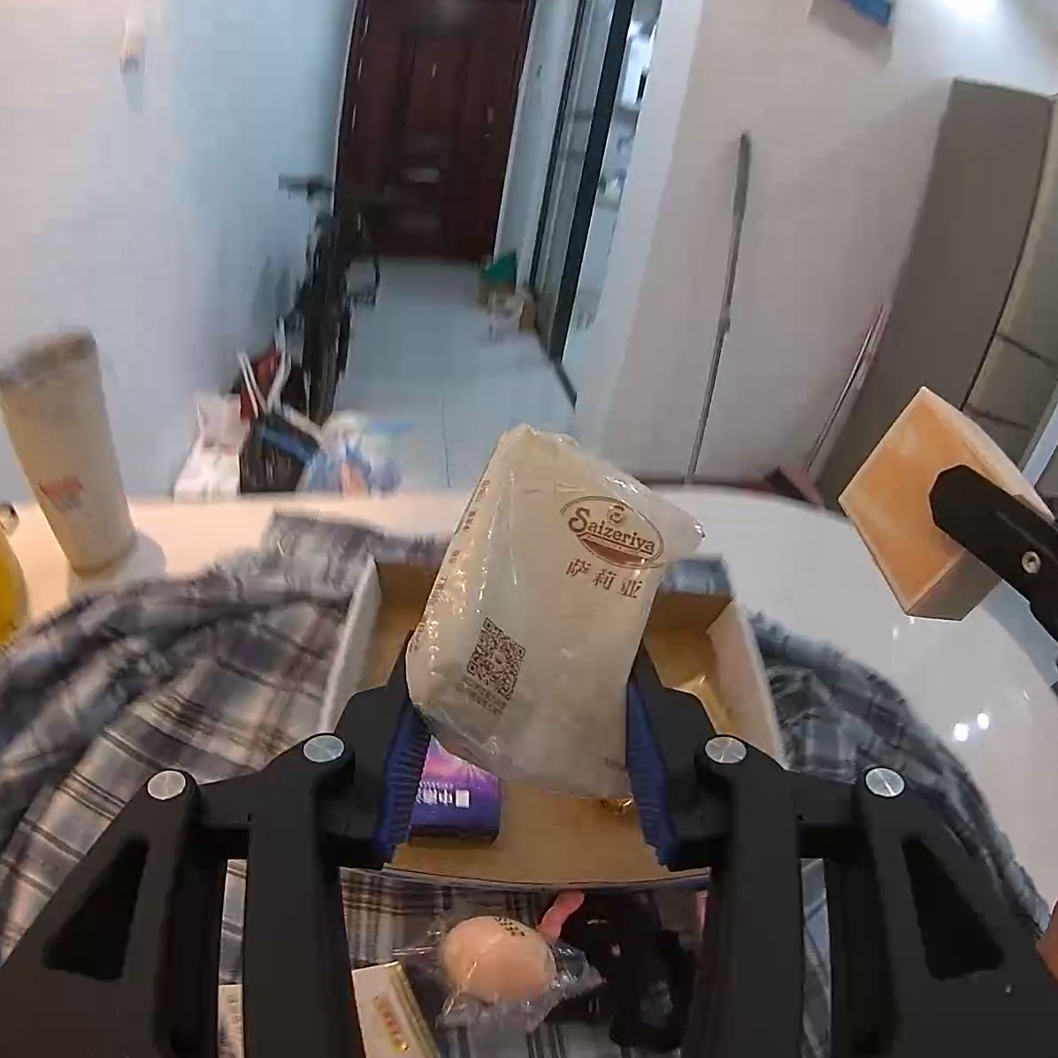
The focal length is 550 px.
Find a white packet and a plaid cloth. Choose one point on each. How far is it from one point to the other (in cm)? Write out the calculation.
White packet: pixel (561, 548), depth ≈ 11.4 cm
Plaid cloth: pixel (99, 684), depth ≈ 22.3 cm
Difference in the image plane ≈ 26.2 cm
Depth difference = 22.3 − 11.4 = 10.9 cm
Distance = √(difference in the image plane² + depth difference²) = √(26.2² + 10.9²) = 28.4 cm
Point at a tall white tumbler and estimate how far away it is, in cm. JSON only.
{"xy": [65, 388], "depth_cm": 24.2}
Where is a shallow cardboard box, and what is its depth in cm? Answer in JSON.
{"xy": [556, 839], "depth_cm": 24.8}
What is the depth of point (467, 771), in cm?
25.4
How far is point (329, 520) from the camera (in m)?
0.416
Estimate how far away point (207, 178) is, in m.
1.200
